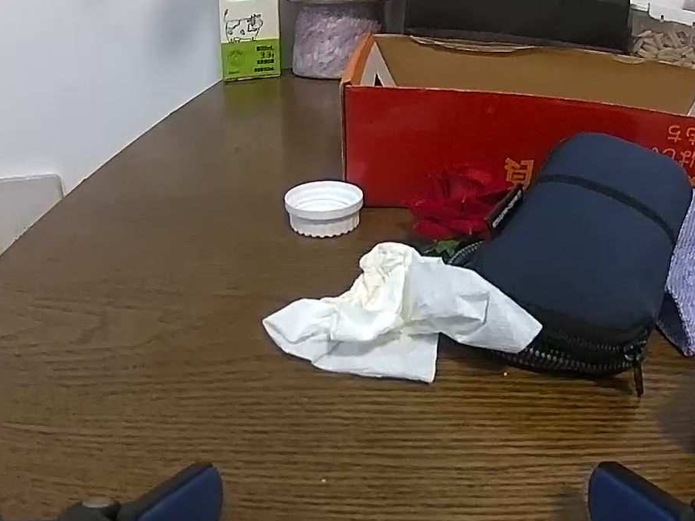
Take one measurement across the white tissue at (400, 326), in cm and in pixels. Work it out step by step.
Actual size ≈ 5.0 cm
Edge pixels: (394, 377), (411, 248)
Size in the image = √((411 − 394)² + (377 − 248)²) = 130 px
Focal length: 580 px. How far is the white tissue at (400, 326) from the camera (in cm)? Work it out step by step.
Distance = focal length × actual size ÷ size in the image = 580 × 5.0 ÷ 130 = 22.3 cm
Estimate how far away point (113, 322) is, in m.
0.232
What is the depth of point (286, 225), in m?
0.308
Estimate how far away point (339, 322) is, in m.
0.210
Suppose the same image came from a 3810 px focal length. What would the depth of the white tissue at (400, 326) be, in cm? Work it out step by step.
Distance = focal length × actual size ÷ size in the image = 3810 × 5.0 ÷ 130 = 146.5 cm
